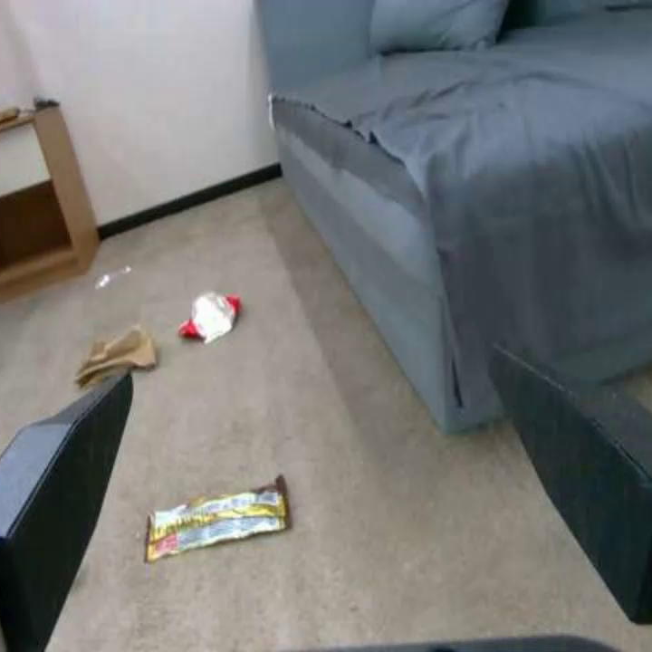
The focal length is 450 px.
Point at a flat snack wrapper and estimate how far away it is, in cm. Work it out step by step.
Position in the image: (216, 522)
Edge pixels: (145, 541), (288, 500)
Size in the image = √((288 − 145)² + (541 − 500)²) = 149 px
Real size ≈ 20.5 cm
Distance = focal length × real size ÷ size in the image = 450 × 20.5 ÷ 149 = 61.9 cm
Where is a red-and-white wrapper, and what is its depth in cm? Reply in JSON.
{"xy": [211, 316], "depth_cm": 104.1}
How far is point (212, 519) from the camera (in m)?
0.610
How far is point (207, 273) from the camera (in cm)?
135.2
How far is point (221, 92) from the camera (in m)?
1.832
